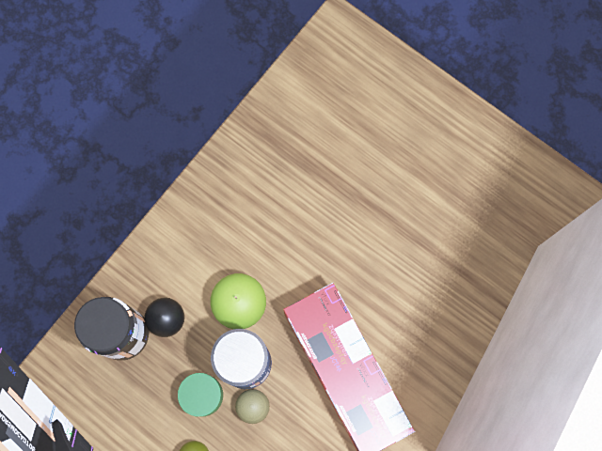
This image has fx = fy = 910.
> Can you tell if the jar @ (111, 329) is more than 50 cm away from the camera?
yes
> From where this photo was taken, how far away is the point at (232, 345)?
105.1 cm, roughly.
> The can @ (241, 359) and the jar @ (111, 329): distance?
About 15.4 cm apart.
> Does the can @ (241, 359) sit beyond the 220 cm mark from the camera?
no
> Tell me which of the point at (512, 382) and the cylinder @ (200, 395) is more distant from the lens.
It's the cylinder @ (200, 395).
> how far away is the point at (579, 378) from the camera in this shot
Around 66.2 cm.
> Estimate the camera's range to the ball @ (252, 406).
Approximately 111.4 cm.
